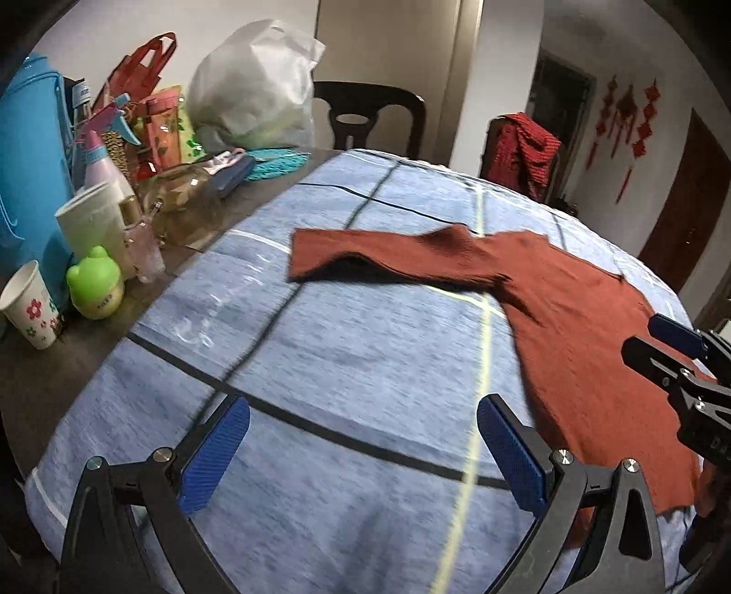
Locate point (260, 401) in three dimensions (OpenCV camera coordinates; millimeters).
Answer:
(-60, 53, 154)

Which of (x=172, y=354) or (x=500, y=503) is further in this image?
(x=172, y=354)

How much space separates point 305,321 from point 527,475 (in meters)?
0.172

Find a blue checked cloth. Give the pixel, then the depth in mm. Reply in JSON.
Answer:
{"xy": [320, 357], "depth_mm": 184}

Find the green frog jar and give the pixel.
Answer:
(96,286)

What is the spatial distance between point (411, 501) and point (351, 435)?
52 millimetres

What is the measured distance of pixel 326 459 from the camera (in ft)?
0.449

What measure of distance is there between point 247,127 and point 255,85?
0.105 metres

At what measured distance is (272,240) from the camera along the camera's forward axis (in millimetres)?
268

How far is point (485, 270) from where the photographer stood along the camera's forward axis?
0.826 ft

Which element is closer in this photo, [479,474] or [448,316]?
[479,474]

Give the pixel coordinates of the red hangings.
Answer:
(631,119)

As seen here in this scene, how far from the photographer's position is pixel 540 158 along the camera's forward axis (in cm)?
84.4

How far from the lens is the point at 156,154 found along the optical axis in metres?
0.327

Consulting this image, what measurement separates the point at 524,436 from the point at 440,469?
8.1 centimetres

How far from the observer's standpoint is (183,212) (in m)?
0.255

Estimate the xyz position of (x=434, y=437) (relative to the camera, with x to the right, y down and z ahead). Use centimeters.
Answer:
(4.4, 7.5, 15.3)

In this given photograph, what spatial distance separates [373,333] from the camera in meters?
0.203

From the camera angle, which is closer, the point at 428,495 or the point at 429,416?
the point at 428,495

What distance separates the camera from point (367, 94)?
0.589 metres
